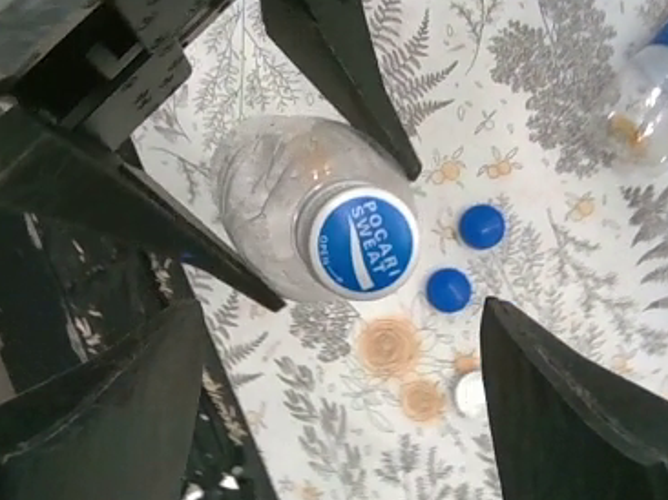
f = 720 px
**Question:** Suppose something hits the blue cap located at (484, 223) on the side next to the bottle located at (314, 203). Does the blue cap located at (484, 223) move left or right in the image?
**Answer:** Right.

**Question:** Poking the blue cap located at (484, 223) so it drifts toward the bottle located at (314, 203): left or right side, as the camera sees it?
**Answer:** Right.

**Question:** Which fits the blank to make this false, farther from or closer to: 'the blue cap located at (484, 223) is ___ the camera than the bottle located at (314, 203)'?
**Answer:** Closer to.

